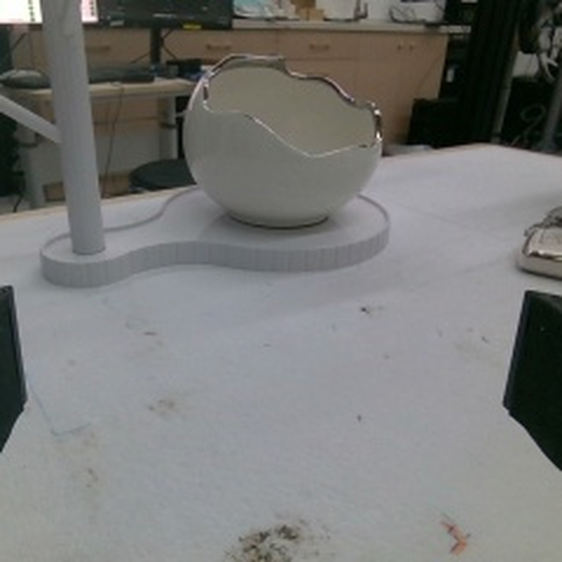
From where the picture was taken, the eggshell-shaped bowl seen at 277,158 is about 30.0 centimetres away.
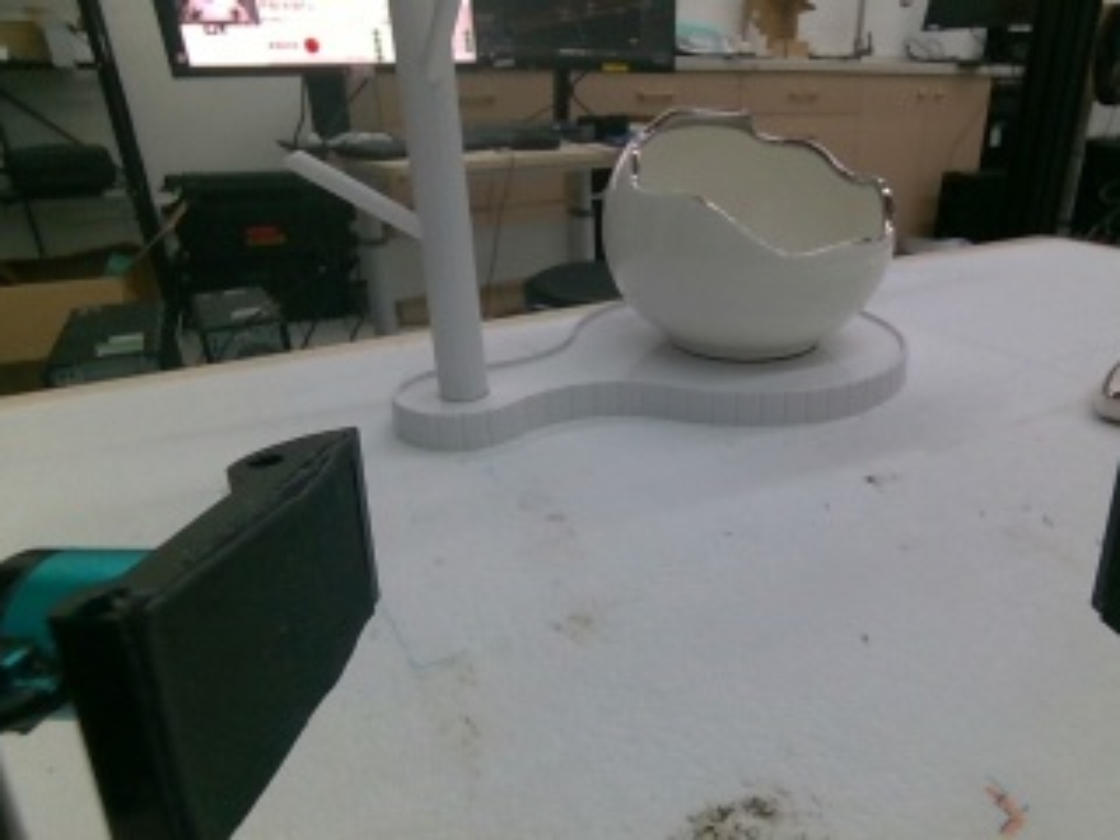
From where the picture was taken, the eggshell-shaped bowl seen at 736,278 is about 31.0 centimetres away.
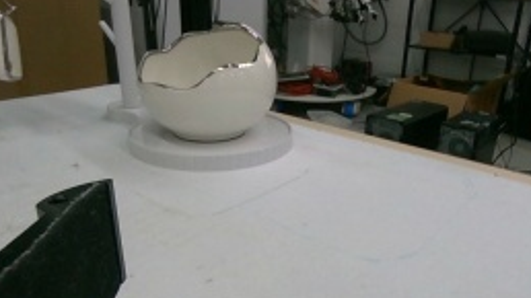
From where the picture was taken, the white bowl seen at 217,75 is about 38.3 centimetres away.
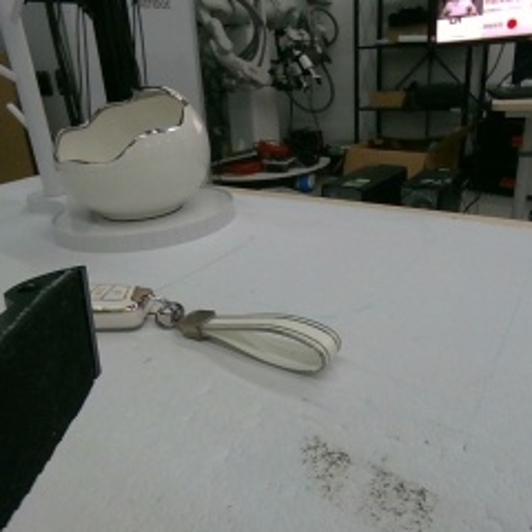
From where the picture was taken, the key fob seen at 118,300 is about 27.3 centimetres away.
